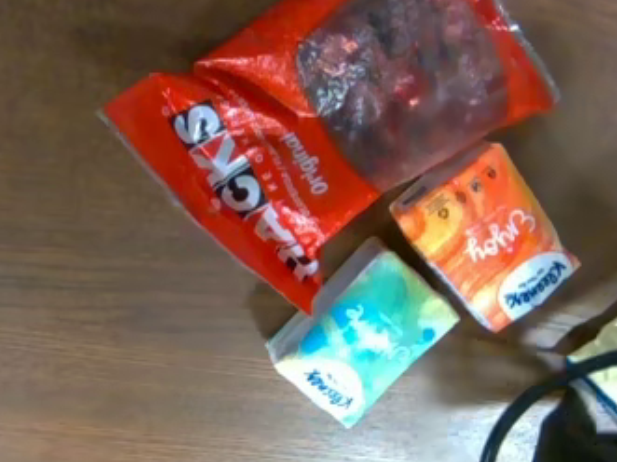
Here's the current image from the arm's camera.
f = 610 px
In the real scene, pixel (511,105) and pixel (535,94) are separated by 1.6 cm, point to point.
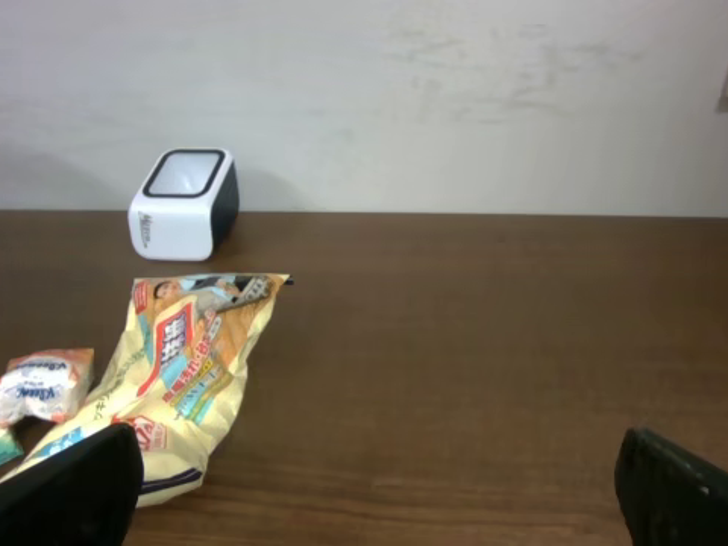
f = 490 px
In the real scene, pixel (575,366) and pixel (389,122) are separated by 35.1 cm, point to point.
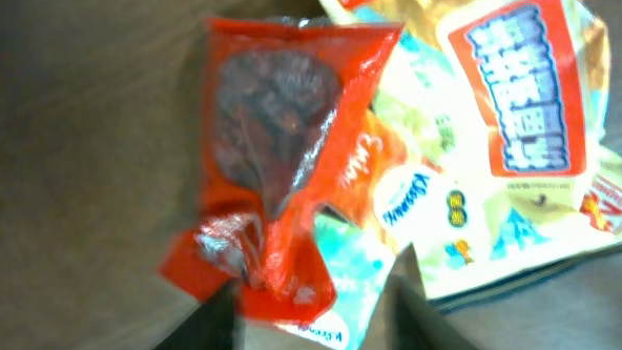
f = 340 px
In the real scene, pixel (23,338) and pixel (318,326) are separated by 22.0 cm, point to point.
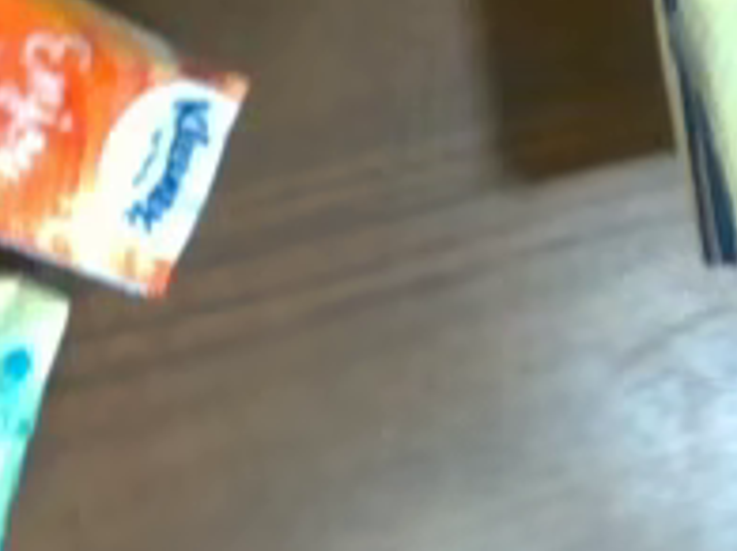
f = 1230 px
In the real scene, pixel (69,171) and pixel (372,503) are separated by 12.9 cm, point to point.
